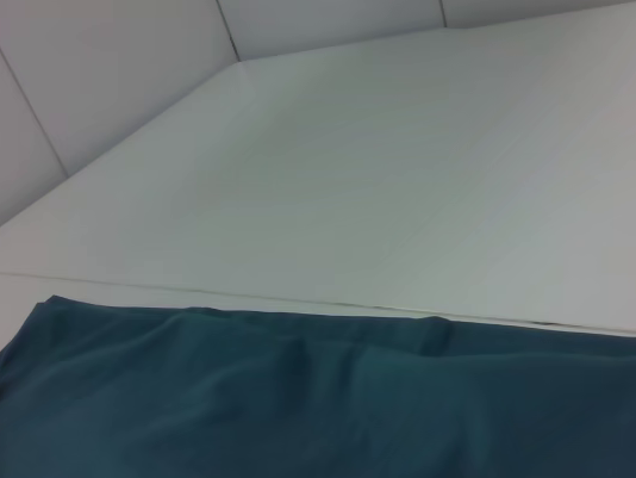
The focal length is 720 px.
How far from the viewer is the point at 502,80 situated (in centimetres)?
76.9

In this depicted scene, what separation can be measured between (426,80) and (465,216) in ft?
1.116

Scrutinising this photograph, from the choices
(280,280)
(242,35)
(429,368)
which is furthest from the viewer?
(242,35)

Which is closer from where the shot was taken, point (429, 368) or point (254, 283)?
point (429, 368)

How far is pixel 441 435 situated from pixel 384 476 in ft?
0.117

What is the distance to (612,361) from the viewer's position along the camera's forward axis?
1.220ft

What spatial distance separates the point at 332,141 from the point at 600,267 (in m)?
0.385

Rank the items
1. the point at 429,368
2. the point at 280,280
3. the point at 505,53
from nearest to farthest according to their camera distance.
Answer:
the point at 429,368 < the point at 280,280 < the point at 505,53

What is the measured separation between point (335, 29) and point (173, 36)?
25.3 cm

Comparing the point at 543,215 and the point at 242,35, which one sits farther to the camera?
the point at 242,35

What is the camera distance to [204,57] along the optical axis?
117.5cm

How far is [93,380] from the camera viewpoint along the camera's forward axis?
0.509m

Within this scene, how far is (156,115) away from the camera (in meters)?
1.101

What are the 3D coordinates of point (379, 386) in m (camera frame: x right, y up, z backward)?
(0.035, -0.084, -0.412)

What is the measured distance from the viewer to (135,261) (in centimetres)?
67.4

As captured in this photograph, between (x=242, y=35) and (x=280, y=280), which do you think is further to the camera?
(x=242, y=35)

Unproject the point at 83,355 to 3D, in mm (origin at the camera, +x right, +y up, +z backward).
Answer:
(-176, -88, -544)

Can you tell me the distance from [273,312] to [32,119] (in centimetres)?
57.4

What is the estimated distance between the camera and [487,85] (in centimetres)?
76.8

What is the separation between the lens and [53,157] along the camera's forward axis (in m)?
0.961

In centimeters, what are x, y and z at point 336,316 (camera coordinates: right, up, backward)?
(1.3, -5.3, -48.9)

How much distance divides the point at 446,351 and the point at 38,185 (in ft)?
2.282

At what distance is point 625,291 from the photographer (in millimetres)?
420
